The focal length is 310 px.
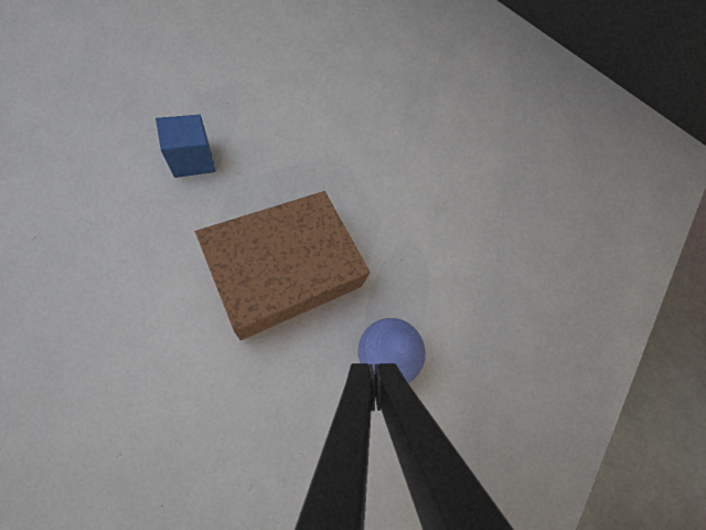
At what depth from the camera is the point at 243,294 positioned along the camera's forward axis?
23.1 cm

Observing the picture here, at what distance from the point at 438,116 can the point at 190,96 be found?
0.295 meters

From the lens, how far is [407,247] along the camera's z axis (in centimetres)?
31.8

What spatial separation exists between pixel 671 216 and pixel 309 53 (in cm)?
52.2

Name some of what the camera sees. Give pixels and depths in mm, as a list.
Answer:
- block (185, 145): 272 mm
- ball (393, 346): 222 mm
- box (281, 262): 247 mm

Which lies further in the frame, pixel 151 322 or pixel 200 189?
pixel 200 189

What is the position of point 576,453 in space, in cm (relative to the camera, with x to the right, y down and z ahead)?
(19.0, 16.0, 26.7)

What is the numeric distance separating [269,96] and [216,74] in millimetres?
65

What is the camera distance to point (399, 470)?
237 mm

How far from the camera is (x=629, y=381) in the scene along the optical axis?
0.305m

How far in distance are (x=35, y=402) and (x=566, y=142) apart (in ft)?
2.020

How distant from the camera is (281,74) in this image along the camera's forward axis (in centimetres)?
38.3

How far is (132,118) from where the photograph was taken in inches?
12.48

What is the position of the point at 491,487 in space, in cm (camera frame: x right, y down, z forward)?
(10.8, 17.3, 24.4)

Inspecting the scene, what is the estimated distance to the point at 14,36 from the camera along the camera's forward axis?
1.081 feet

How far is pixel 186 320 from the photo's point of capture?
0.822ft

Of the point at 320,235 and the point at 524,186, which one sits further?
the point at 524,186

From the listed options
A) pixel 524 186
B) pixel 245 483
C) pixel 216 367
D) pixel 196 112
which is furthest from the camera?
pixel 524 186
